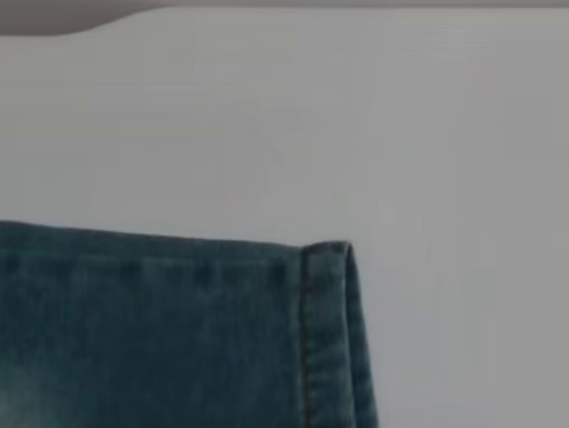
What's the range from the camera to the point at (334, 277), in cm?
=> Approximately 35.0cm
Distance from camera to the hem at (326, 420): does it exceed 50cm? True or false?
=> False
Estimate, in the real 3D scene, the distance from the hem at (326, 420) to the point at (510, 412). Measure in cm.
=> Approximately 6.1cm
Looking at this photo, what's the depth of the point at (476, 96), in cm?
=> Approximately 41.9cm
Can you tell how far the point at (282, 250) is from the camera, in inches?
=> Approximately 14.2in
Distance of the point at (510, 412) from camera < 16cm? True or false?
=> False
